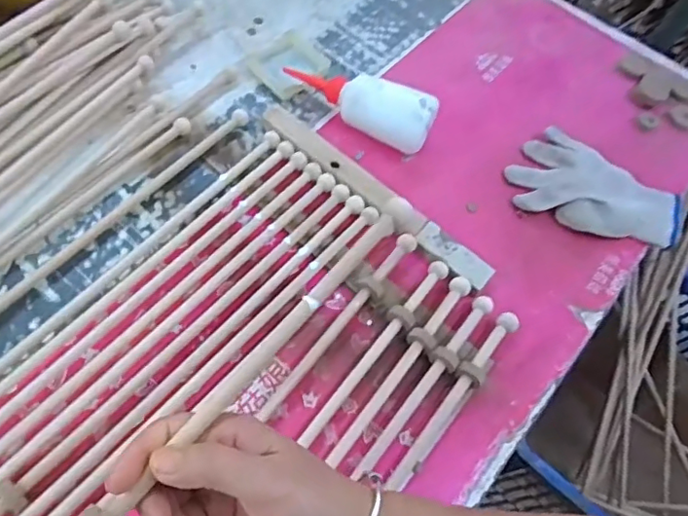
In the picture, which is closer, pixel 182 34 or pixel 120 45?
pixel 120 45

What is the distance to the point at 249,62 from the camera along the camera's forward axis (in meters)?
0.656

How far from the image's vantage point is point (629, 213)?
625 mm

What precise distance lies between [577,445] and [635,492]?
0.128 m

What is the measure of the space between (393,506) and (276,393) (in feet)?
0.601

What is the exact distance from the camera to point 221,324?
0.488 m

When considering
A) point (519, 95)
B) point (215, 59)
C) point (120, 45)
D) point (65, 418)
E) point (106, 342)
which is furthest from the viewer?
point (519, 95)

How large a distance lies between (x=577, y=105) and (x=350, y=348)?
46.1 cm

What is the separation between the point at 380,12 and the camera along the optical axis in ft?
2.448

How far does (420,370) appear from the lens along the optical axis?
504mm

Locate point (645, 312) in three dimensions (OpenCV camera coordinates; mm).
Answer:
(471, 89, 949)

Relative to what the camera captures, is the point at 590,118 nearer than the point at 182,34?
No

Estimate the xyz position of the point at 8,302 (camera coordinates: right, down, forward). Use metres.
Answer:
(-0.302, 0.039, 0.456)

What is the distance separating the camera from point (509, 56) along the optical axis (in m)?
0.748

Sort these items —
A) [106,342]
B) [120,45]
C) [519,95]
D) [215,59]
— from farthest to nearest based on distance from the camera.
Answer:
[519,95]
[215,59]
[120,45]
[106,342]

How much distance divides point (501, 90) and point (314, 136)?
0.846ft

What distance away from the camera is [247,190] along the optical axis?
0.564 meters

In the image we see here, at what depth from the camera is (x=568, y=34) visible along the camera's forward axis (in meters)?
0.784

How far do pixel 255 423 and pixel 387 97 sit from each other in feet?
1.309

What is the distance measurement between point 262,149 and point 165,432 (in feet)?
1.207

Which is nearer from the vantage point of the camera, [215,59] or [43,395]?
[43,395]

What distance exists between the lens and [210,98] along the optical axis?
613 millimetres

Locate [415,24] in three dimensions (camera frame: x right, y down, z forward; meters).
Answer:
(0.086, -0.300, 0.749)
